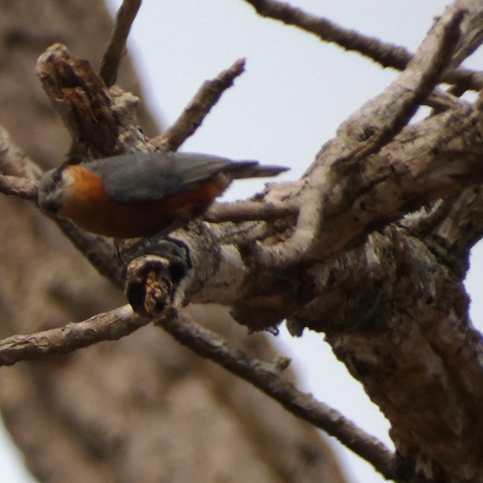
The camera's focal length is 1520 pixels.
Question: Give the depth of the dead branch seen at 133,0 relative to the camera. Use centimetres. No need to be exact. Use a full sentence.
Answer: The dead branch seen at 133,0 appears at a camera distance of 80 centimetres.

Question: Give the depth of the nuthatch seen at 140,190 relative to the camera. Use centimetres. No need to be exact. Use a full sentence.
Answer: The nuthatch seen at 140,190 appears at a camera distance of 73 centimetres.

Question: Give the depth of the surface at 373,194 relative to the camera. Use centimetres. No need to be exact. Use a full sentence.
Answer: The surface at 373,194 appears at a camera distance of 68 centimetres.

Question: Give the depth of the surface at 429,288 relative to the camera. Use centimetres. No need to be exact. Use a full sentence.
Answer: The surface at 429,288 appears at a camera distance of 74 centimetres.

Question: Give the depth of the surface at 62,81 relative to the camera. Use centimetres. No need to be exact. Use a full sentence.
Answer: The surface at 62,81 appears at a camera distance of 73 centimetres.

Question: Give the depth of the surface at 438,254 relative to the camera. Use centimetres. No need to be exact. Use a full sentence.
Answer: The surface at 438,254 appears at a camera distance of 76 centimetres.

